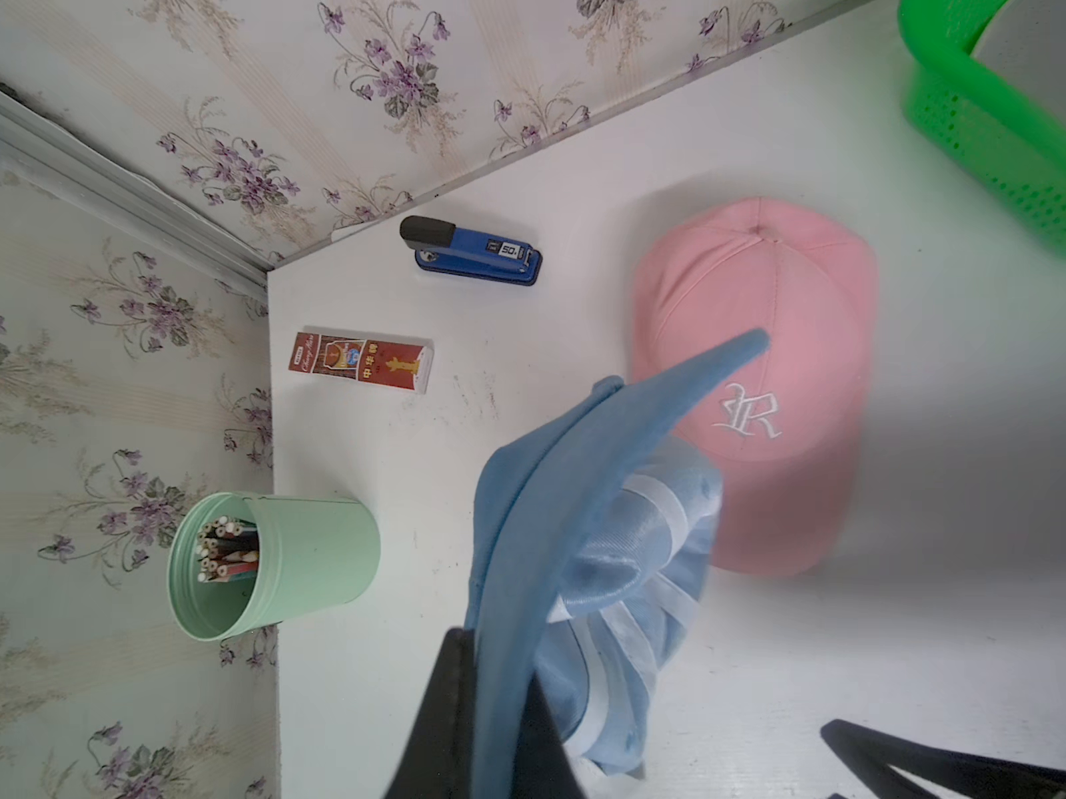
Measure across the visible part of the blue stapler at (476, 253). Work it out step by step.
Physical size ≈ 14.8 cm
Edges: (403, 239), (540, 266)
Apparent size = sqrt((540 - 403)^2 + (266 - 239)^2) = 140 px
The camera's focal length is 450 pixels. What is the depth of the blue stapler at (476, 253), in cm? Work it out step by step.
Distance from the camera = focal length * physical size / apparent size = 450 * 14.8 / 140 = 47.6 cm
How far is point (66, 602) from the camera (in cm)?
38.8
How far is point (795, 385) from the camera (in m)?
0.294
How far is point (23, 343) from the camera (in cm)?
40.1
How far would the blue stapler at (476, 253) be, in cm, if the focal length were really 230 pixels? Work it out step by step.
Distance from the camera = focal length * physical size / apparent size = 230 * 14.8 / 140 = 24.3 cm
